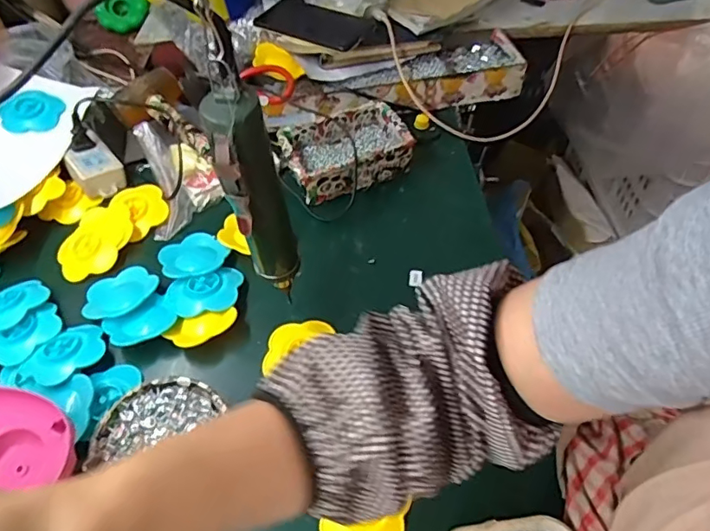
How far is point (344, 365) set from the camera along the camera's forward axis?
0.27 meters

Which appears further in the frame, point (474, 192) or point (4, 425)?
point (474, 192)

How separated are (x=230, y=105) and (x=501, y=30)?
597 millimetres

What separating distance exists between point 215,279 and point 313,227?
13.3cm

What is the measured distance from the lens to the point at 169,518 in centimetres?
20.3

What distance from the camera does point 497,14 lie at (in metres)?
0.81

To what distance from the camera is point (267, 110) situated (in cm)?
67.6

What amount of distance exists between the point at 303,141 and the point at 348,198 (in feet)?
0.34

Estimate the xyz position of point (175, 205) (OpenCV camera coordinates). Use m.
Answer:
(-0.224, -0.075, 0.633)

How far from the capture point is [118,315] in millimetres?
531

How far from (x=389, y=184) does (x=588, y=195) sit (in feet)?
2.27

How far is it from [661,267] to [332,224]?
424 mm

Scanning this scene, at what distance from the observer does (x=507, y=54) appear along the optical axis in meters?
0.75

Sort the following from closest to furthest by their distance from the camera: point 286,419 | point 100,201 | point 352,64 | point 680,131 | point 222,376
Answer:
point 286,419 < point 222,376 < point 100,201 < point 352,64 < point 680,131

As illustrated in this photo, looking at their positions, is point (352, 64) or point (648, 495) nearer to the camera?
point (648, 495)

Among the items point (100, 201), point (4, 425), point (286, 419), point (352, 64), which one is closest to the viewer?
point (286, 419)

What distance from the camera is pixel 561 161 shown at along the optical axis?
1.22 meters

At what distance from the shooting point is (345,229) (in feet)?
2.01

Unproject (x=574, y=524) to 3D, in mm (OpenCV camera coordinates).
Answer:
(168, 199, 405)

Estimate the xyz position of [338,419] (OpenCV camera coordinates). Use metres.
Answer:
(-0.008, 0.076, 0.256)

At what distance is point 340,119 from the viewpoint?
26.22 inches

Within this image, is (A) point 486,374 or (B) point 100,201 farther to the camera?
(B) point 100,201
